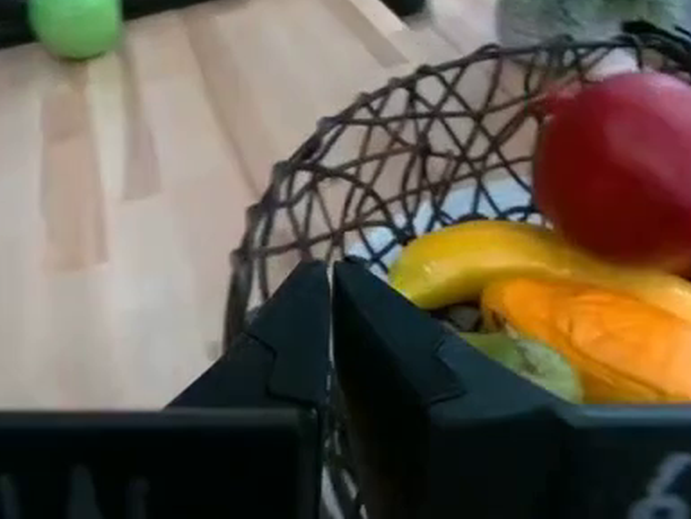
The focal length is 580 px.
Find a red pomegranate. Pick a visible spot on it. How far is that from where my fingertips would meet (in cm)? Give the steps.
Where the fingertips would meet: pixel (339, 289), depth ≈ 10.9 cm
Red pomegranate: pixel (639, 153), depth ≈ 22.0 cm
Ahead = object depth - fingertip depth = 22.0 - 10.9 = 11.1 cm
Right of the fingertips ≈ 12.6 cm
Down from the fingertips ≈ -3.3 cm
Straight-line distance = √(ahead² + right² + down²) = √(11.1² + 12.6² + (-3.3)²) = 17.1 cm
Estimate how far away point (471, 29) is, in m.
0.52
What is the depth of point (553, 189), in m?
0.25
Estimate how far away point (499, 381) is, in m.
0.06
